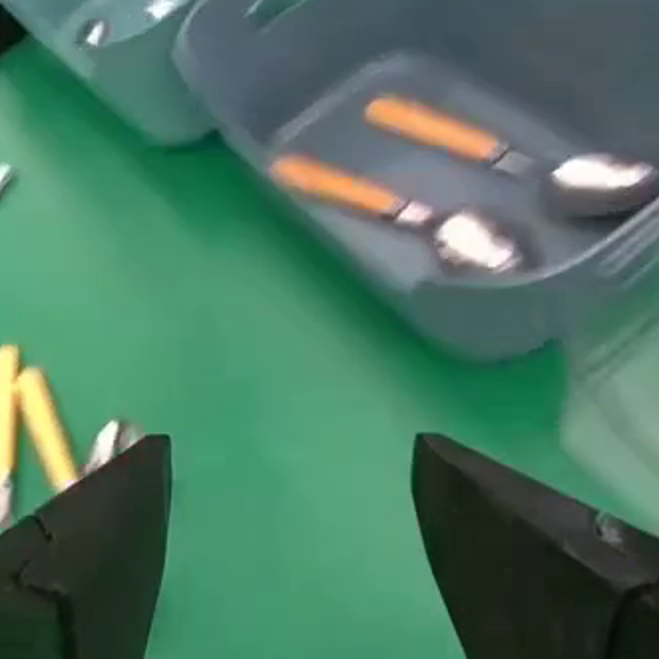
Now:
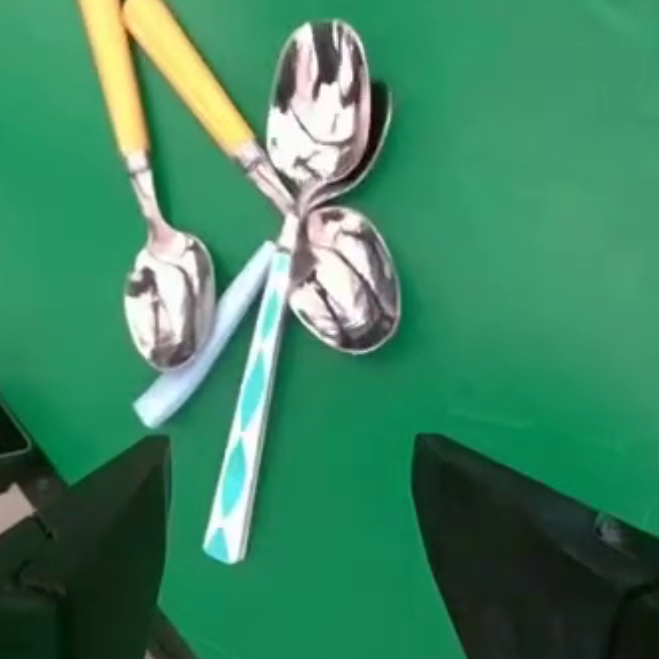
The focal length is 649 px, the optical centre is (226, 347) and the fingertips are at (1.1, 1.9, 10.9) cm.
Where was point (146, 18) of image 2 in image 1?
[29, 389]
